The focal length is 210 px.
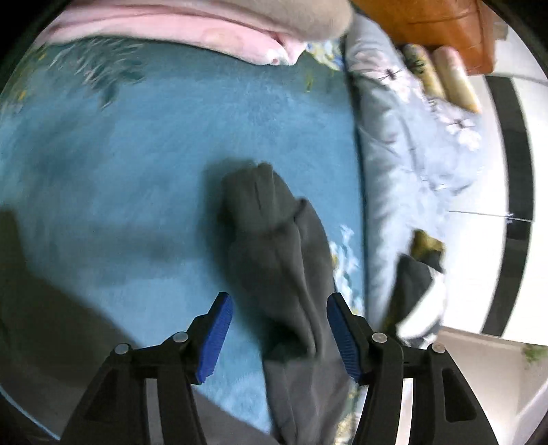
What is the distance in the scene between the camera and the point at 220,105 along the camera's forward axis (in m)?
0.153

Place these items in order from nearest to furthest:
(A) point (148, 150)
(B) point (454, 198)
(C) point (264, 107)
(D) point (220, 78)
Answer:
1. (A) point (148, 150)
2. (D) point (220, 78)
3. (C) point (264, 107)
4. (B) point (454, 198)

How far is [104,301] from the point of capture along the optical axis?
0.109 meters

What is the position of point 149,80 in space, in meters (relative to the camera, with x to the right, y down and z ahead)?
(-0.102, -0.125, 0.108)

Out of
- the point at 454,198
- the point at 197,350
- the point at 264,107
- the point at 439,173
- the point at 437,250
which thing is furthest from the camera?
the point at 454,198

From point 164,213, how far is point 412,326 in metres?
0.431

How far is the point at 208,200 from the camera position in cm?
16.0

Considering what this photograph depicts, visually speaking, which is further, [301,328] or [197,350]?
[301,328]

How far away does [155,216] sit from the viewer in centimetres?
13.3

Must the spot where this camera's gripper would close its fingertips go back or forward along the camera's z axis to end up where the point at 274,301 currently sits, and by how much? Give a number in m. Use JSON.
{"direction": "forward", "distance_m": 0.027}

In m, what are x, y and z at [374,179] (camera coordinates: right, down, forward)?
(0.152, -0.093, 0.297)

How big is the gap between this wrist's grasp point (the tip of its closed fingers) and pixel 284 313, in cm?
3.7

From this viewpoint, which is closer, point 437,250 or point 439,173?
point 437,250

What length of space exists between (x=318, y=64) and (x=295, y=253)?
27.8cm

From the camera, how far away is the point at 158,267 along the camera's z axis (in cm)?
13.8

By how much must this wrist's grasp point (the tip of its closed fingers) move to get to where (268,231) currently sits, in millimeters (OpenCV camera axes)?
(-6, -40, 20)

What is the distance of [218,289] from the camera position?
0.567 ft

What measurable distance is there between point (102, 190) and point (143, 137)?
0.158 feet

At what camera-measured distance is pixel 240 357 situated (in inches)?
7.64

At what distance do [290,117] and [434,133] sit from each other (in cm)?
46.6

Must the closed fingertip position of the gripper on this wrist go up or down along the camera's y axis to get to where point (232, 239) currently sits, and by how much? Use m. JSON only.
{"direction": "up", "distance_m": 0.034}

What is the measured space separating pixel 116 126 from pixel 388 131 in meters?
0.343

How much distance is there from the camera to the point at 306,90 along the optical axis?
0.216 metres

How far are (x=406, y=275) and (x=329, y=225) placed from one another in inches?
8.16

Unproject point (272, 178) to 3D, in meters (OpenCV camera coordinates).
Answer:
(-0.004, -0.046, 0.155)

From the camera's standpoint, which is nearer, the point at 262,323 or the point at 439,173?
the point at 262,323

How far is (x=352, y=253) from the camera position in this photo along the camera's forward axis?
1.028ft
